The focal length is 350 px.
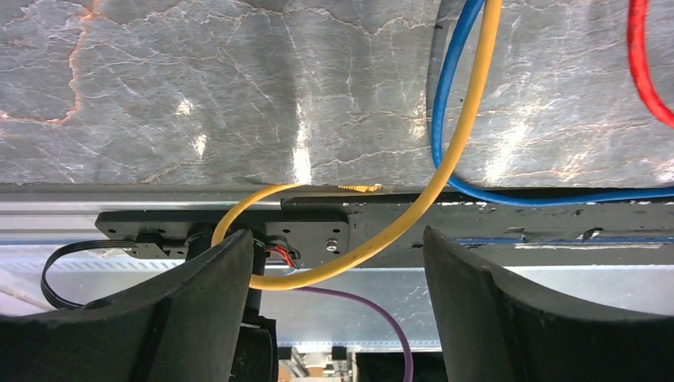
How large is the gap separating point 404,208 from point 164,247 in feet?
0.70

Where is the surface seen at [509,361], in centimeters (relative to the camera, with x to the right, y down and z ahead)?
(3.6, 3.6, 7.3)

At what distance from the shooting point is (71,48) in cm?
15.6

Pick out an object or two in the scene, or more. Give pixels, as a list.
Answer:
- yellow cable (373, 243)

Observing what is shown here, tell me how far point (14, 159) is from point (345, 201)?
21.8 cm

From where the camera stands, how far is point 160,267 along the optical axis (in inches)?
13.89

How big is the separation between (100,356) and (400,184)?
20.9 cm

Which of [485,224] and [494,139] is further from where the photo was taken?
[485,224]

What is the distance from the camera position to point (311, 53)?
159 mm

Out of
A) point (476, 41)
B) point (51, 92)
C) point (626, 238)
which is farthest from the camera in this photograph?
point (626, 238)

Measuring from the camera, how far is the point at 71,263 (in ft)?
1.12

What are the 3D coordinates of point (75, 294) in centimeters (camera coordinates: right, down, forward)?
(-32.6, 12.5, 41.7)

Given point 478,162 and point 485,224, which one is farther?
point 485,224

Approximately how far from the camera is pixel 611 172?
23.4 centimetres

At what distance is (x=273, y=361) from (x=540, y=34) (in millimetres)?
227

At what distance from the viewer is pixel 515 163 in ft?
0.74

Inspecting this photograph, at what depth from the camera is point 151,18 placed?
144mm

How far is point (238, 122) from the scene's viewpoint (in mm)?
194
